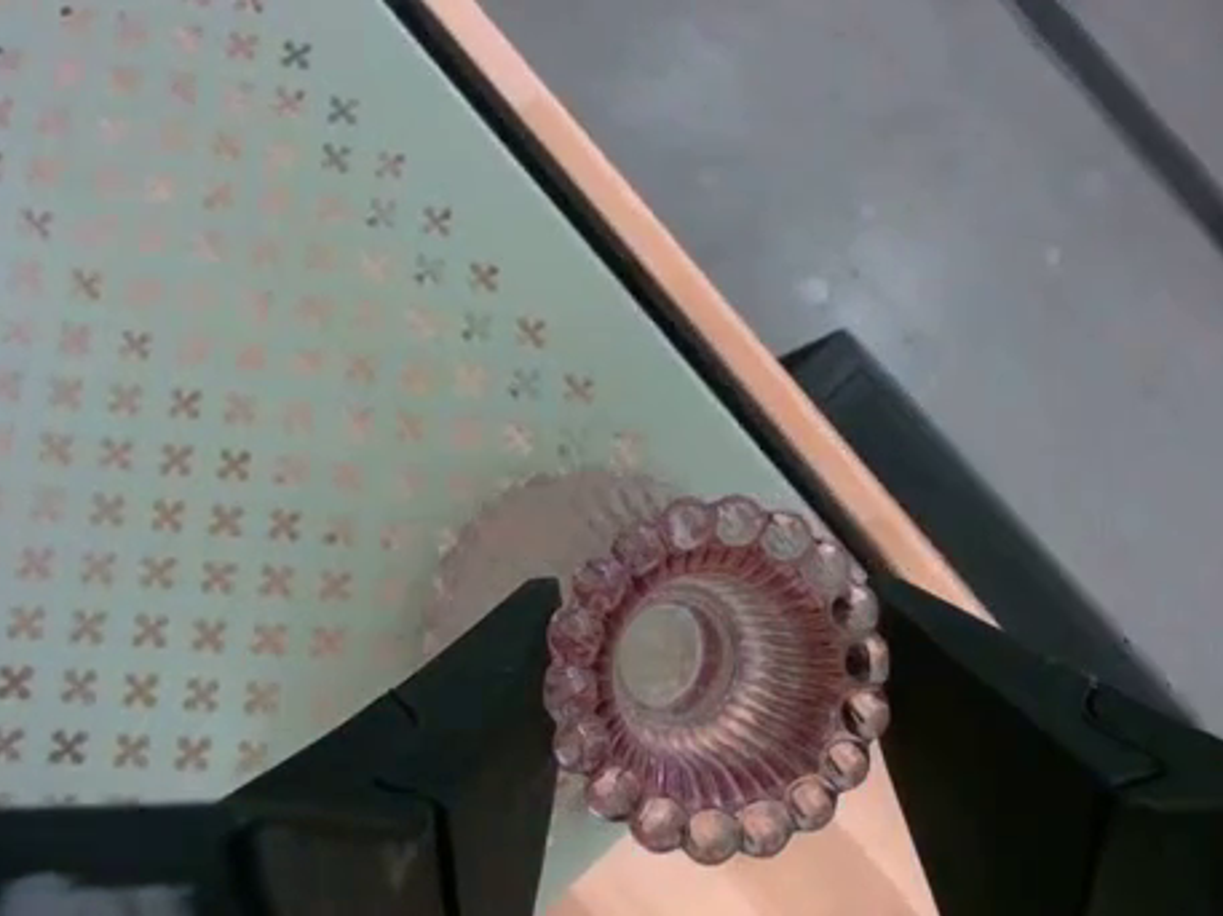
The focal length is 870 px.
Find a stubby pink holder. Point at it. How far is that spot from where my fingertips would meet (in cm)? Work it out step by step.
Where the fingertips would meet: at (735, 627), depth: about 10.9 cm
Stubby pink holder: at (721, 657), depth: about 11.2 cm
Ahead = object depth - fingertip depth = 11.2 - 10.9 = 0.3 cm
Right of the fingertips: about -0.1 cm
Down from the fingertips: about 0.5 cm
Distance = sqrt(ahead^2 + right^2 + down^2) = sqrt(0.3^2 + (-0.1)^2 + 0.5^2) = 0.6 cm
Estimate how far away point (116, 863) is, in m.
0.033
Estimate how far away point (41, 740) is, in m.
0.167
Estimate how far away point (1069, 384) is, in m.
1.256
